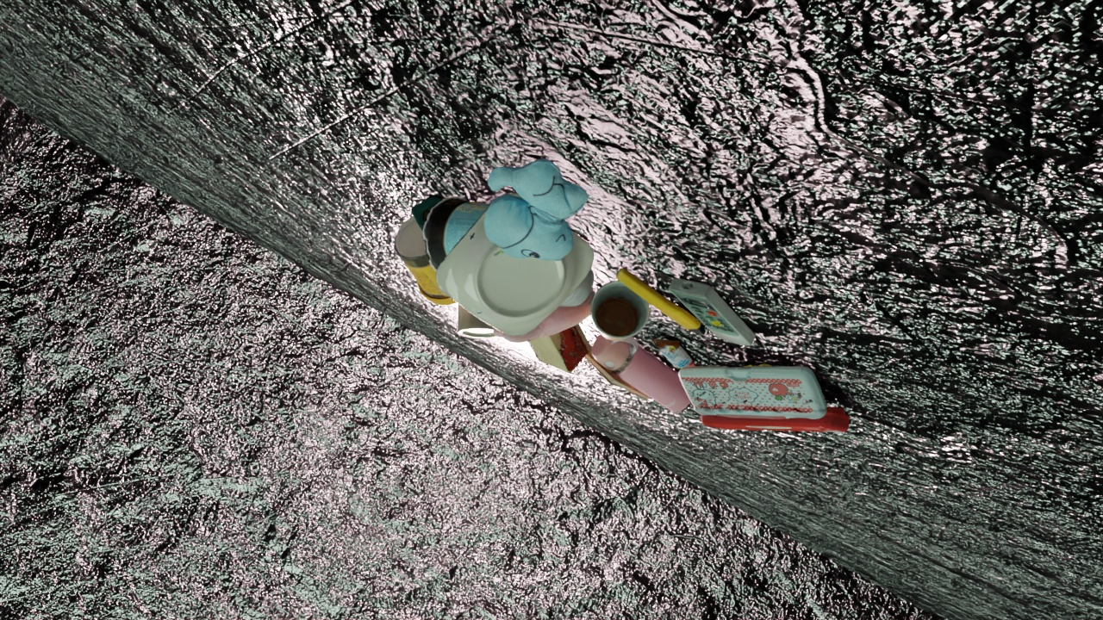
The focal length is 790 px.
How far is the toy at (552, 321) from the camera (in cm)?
115.3
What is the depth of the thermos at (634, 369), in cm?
137.9
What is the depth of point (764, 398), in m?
1.044
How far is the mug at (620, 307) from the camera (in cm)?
110.3
